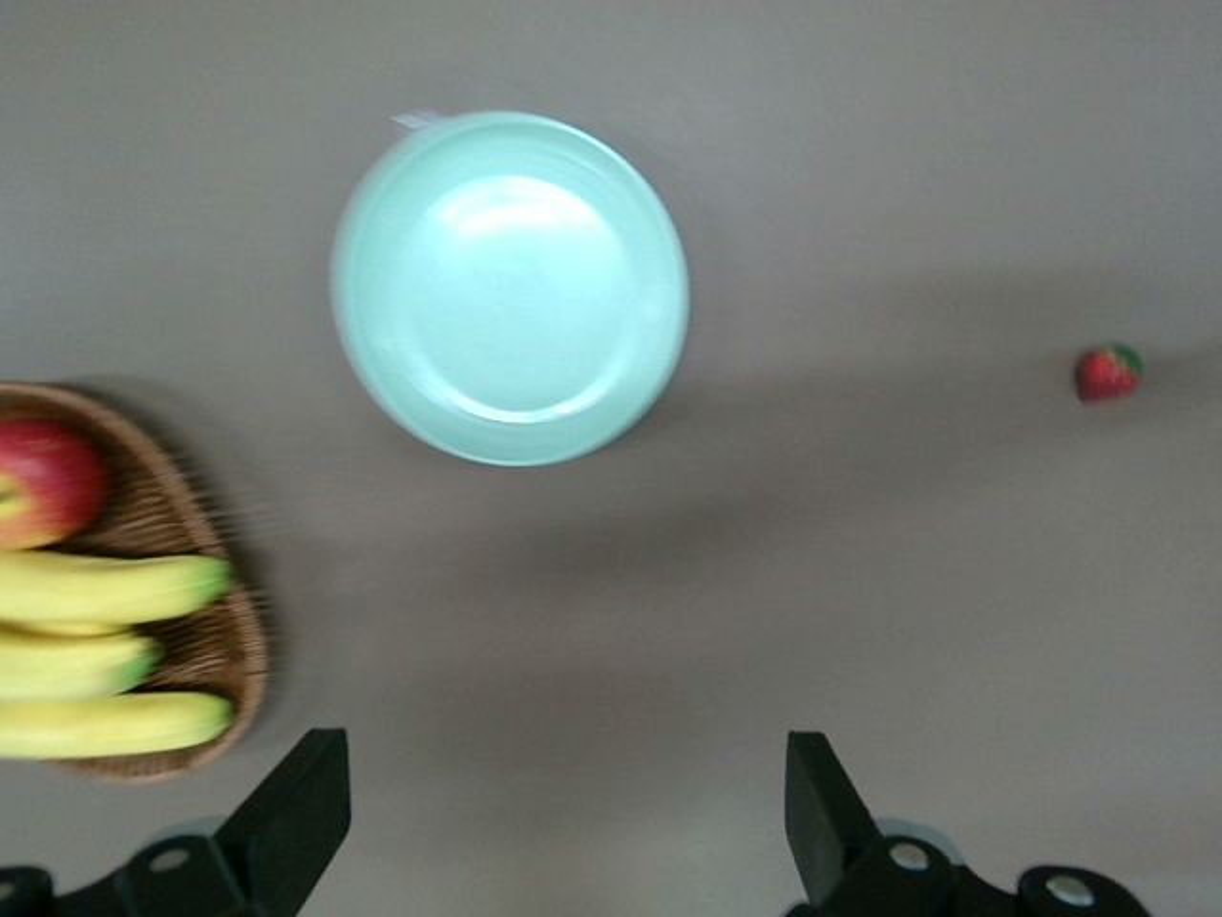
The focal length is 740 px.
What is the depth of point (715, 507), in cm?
48.2
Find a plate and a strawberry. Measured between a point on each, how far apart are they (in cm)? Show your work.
Plate: pixel (512, 285), depth ≈ 44.0 cm
Strawberry: pixel (1110, 369), depth ≈ 44.3 cm
Gap in the image plane ≈ 36.3 cm
Depth gap = 44.3 − 44.0 = 0.3 cm
Straight-line distance = √(gap in the image plane² + depth gap²) = √(36.3² + 0.3²) = 36.3 cm
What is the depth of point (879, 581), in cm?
49.5
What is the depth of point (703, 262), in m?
0.441
